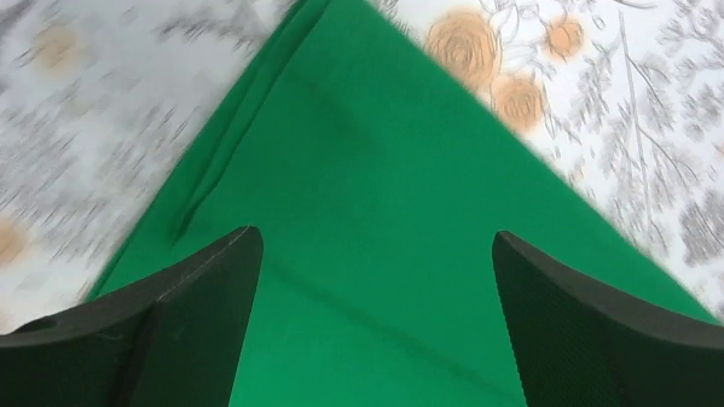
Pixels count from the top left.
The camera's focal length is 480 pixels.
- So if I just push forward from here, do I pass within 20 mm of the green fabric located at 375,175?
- No
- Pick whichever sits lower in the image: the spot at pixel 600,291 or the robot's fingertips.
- The spot at pixel 600,291
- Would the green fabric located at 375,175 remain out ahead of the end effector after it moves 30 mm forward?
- Yes
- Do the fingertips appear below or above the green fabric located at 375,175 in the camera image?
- Below
